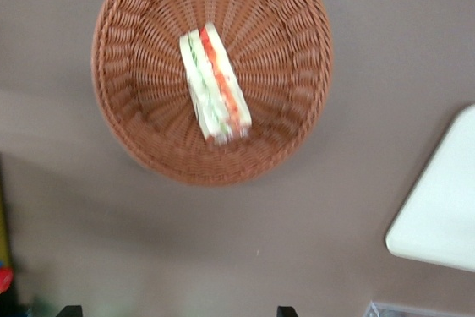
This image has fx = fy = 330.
The sandwich at pixel (215, 82) lies ahead of the gripper tips, along the gripper axis, by 240 millimeters.
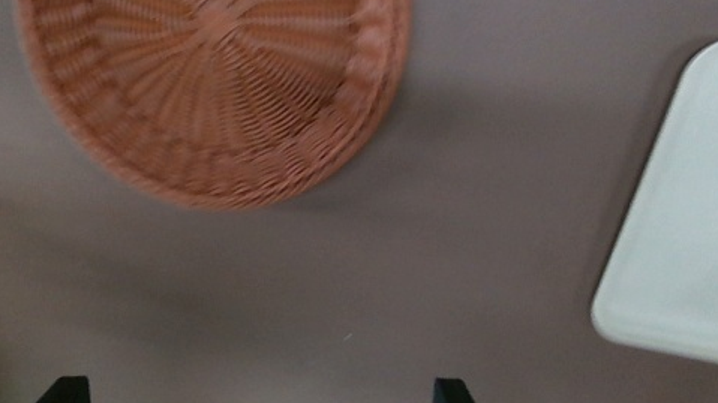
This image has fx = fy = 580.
The basket at pixel (213, 12) lies ahead of the gripper tips, along the gripper axis, by 328 millimeters.
